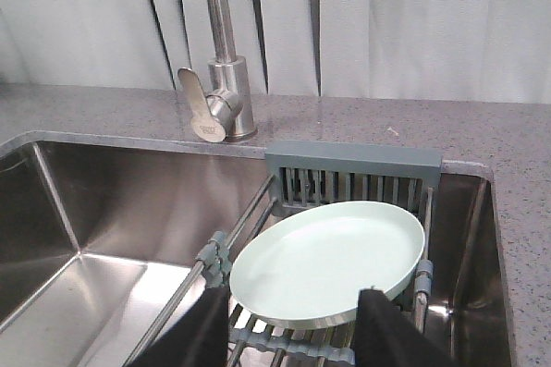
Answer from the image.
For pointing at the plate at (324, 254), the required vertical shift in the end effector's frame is down.
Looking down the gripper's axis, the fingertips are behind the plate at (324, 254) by 30.7 centimetres.
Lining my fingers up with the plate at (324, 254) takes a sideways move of 3.3 centimetres right.
